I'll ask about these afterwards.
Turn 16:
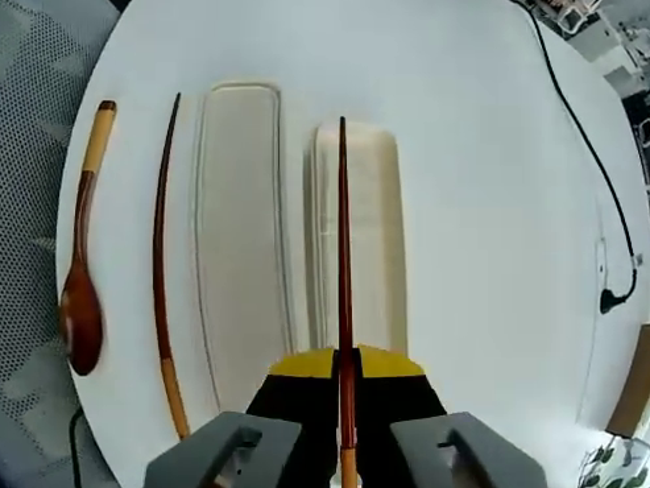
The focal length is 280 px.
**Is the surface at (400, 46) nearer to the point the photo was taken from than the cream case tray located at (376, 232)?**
no

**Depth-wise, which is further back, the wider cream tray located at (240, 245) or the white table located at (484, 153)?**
That's the white table.

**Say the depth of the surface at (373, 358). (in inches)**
Close to 4.0 inches.

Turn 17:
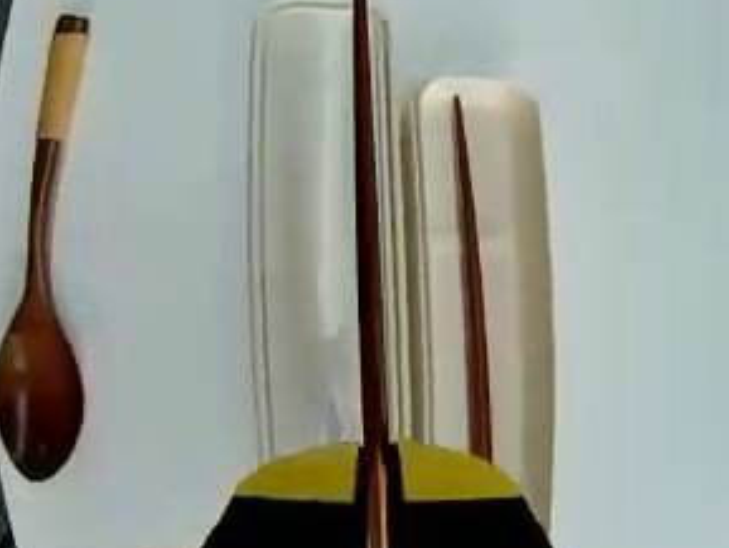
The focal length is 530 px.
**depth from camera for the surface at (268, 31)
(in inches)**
Close to 8.0 inches.

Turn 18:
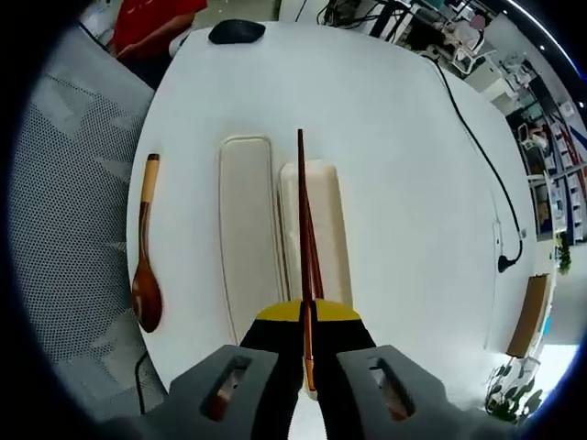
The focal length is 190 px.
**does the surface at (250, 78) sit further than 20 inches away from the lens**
no

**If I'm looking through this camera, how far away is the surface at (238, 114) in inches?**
Around 7.5 inches.

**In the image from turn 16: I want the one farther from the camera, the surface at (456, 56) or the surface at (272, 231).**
Looks like the surface at (456, 56).

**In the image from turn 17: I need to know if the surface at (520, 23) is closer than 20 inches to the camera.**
yes

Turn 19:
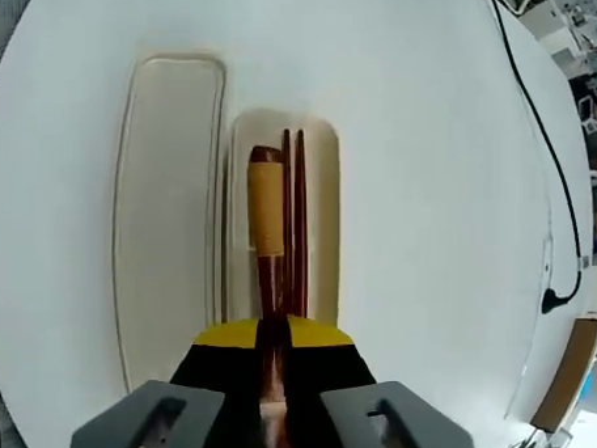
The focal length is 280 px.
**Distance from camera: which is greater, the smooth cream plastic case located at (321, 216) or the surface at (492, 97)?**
Farther: the surface at (492, 97)

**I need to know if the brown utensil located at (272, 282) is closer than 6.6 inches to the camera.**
yes

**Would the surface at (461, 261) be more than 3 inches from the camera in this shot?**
yes

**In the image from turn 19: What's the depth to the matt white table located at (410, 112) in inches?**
Depth: 7.0 inches.

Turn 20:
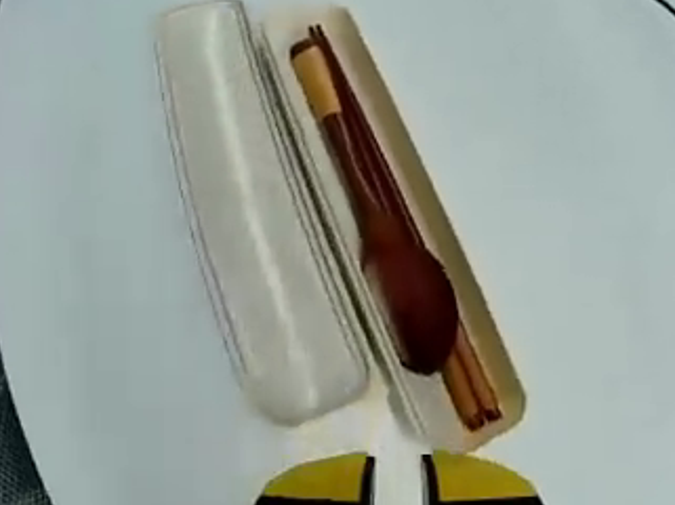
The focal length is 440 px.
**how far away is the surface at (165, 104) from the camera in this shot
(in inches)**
The surface at (165, 104) sits about 8.5 inches away.

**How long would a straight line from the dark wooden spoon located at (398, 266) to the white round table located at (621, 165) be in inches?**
I'd say 7.8 inches.

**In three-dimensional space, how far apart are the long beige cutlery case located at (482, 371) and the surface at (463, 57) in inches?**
Approximately 7.7 inches.

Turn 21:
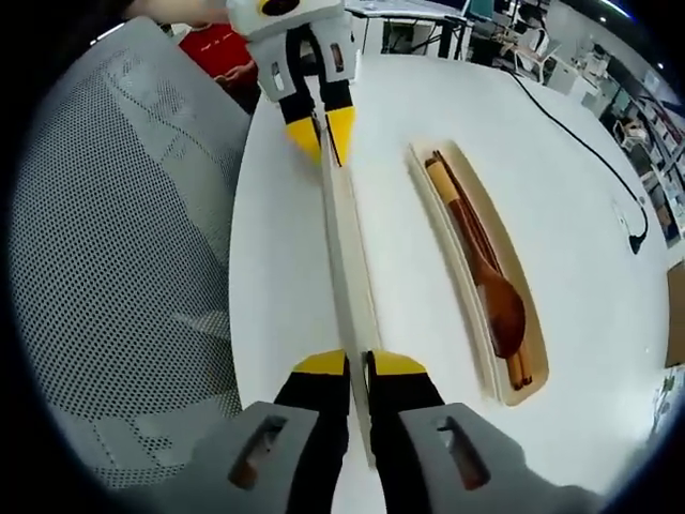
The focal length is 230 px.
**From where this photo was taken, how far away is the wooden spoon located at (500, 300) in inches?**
It's roughly 5.3 inches from the lens.

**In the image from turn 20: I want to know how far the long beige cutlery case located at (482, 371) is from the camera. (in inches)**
Somewhere near 7.3 inches.

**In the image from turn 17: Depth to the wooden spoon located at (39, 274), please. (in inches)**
About 7.1 inches from the camera.

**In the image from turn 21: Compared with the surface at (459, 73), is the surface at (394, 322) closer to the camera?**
yes

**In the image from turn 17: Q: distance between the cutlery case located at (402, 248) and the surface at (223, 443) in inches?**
Best guess: 4.1 inches.

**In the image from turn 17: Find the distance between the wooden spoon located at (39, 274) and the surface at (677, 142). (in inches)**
12.0 inches or so.

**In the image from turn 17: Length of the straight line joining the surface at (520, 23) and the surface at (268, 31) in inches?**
About 4.6 inches apart.

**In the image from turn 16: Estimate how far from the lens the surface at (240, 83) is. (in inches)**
Estimated at 6.5 inches.

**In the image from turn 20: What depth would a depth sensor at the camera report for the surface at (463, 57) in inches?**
The camera is 10.3 inches from the surface at (463, 57).

